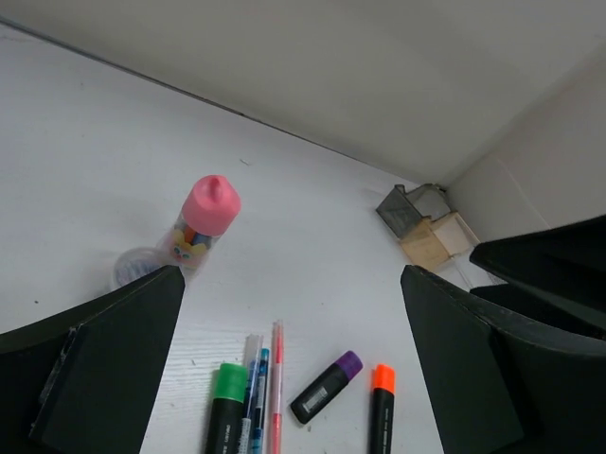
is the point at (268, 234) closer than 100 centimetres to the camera yes
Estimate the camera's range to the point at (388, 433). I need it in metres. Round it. around 0.39 metres
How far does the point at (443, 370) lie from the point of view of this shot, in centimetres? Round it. around 11 centimetres
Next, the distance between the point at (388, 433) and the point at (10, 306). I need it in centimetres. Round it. around 37 centimetres
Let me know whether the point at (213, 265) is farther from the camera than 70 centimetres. no
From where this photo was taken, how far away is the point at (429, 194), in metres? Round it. around 0.78 metres
